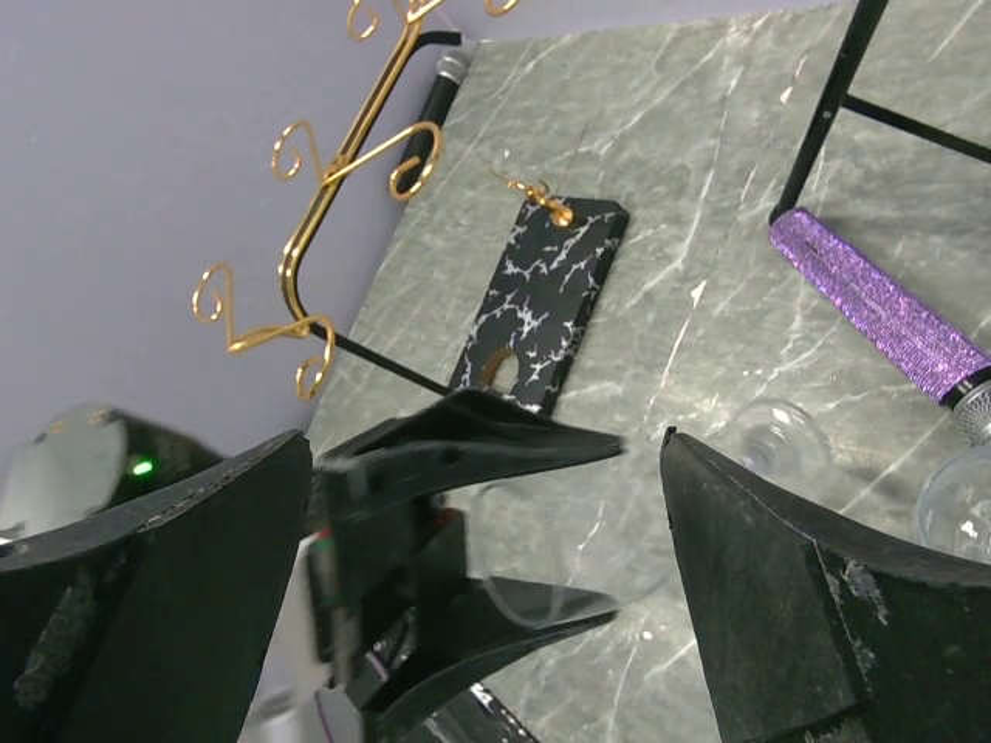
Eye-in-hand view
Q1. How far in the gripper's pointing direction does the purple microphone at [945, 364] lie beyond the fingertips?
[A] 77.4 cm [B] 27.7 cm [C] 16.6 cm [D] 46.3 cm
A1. C

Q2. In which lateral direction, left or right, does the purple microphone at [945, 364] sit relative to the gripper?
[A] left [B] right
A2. B

